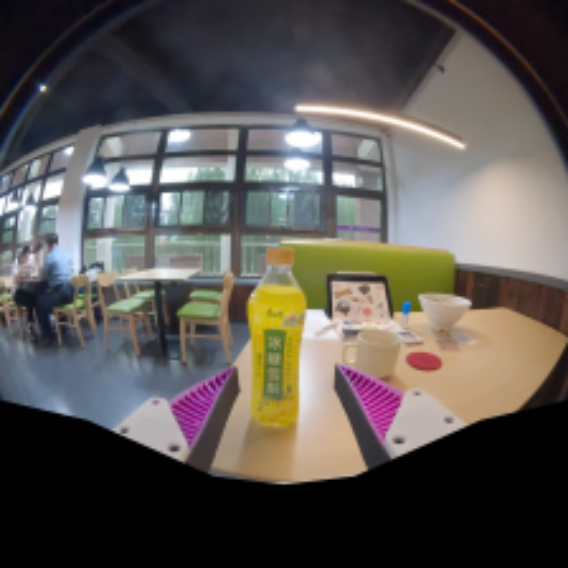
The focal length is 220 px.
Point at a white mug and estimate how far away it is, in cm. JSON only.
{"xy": [376, 351], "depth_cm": 35.5}
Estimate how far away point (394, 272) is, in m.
1.377
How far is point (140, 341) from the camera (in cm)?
212.5
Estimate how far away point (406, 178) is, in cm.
255.1
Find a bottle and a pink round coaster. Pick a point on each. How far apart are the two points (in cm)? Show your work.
Bottle: at (277, 305), depth: about 21.5 cm
Pink round coaster: at (424, 361), depth: about 40.6 cm
Difference in the image plane: about 35.9 cm
Depth difference = 40.6 - 21.5 = 19.1 cm
Total distance = sqrt(difference in the image plane^2 + depth difference^2) = sqrt(35.9^2 + 19.1^2) = 40.7 cm
